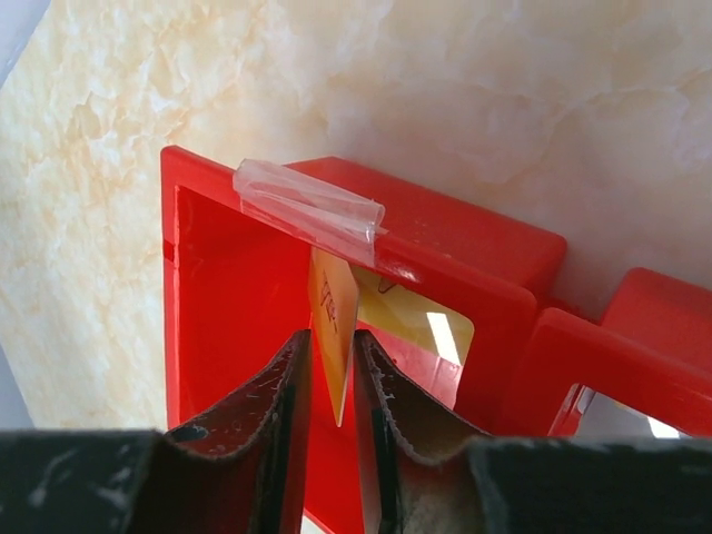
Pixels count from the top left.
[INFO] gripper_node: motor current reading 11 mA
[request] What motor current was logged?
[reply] 11 mA
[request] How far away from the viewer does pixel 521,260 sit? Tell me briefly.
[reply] Depth: 5.3 inches.
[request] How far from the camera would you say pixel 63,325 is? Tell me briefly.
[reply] I'd say 18.5 inches.
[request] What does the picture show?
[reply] A dark two-fingered gripper is at a thin yellow-orange piece inside a red plastic bin, with another red bin beside it on a marbled surface.
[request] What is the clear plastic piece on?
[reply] The rim of a red bin.
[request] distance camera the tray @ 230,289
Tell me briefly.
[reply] About 7.3 inches from the camera.
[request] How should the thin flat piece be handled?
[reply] Pinch it gently, without bending it.
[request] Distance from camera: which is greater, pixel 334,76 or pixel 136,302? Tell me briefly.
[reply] I think pixel 136,302.
